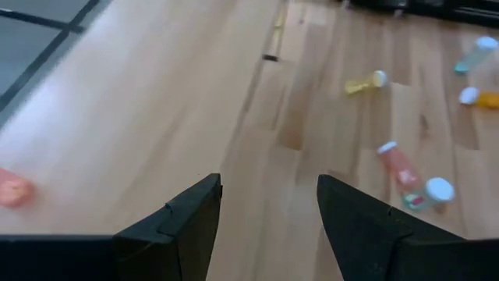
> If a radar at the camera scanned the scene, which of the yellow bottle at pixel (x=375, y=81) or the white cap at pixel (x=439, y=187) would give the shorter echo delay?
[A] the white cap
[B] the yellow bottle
[A]
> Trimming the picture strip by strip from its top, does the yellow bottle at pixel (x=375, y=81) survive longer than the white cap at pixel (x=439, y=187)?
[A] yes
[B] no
[B]
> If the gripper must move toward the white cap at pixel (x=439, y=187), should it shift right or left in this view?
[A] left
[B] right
[B]
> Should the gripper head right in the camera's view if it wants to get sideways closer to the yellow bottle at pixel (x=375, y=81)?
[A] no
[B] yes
[B]
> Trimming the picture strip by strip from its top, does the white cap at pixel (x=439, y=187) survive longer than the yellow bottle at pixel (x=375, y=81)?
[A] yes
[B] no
[A]
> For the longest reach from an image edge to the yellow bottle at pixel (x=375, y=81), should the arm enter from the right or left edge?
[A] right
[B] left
[B]
